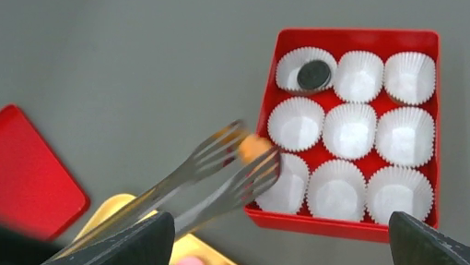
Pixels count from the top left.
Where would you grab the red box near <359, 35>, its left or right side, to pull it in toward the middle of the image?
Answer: Left
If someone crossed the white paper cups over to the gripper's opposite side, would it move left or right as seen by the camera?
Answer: Left
